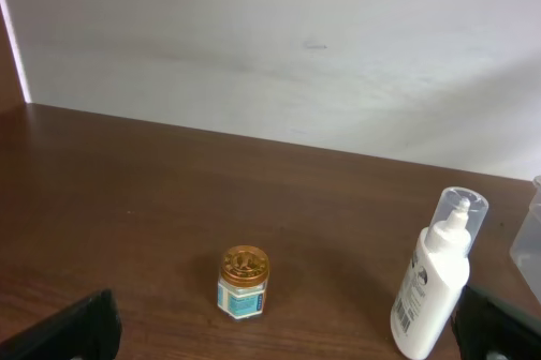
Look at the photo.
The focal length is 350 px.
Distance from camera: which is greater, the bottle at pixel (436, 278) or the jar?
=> The jar.
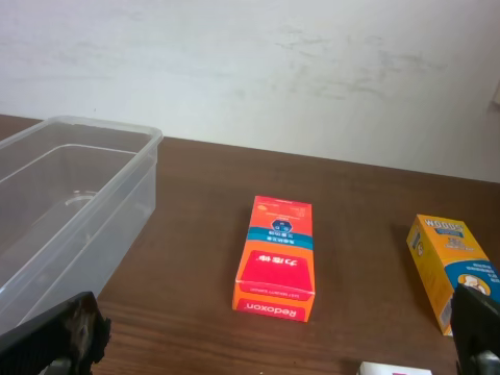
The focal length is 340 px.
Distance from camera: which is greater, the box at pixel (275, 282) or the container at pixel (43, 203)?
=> The container.
